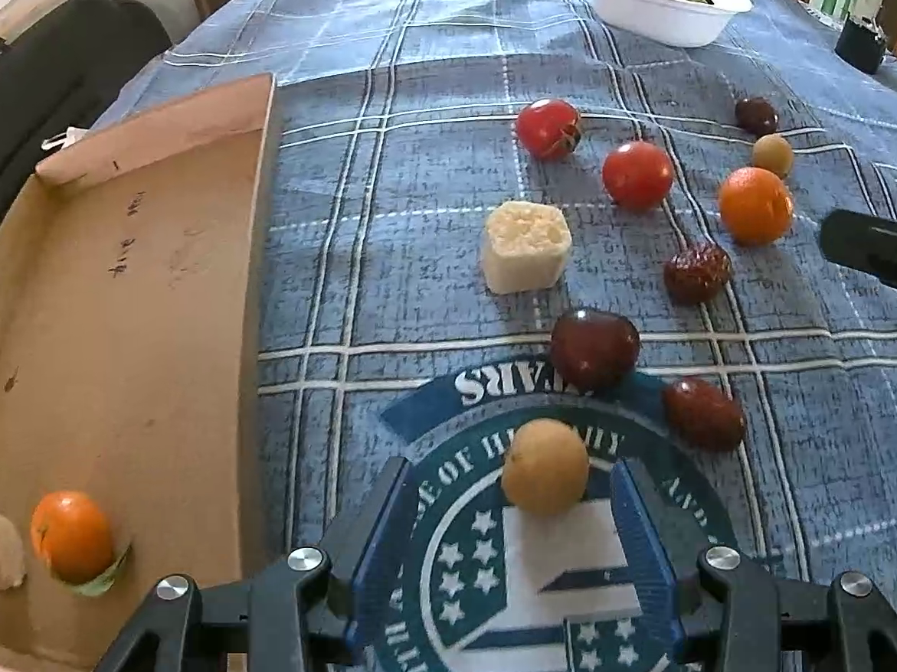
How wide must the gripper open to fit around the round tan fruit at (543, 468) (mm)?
25
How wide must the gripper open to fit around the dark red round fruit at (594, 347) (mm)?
29
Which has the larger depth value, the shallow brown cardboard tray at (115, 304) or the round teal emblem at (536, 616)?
shallow brown cardboard tray
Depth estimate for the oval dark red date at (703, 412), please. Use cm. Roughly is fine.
14
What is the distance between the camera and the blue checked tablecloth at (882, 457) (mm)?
146
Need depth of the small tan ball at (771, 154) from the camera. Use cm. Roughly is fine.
22
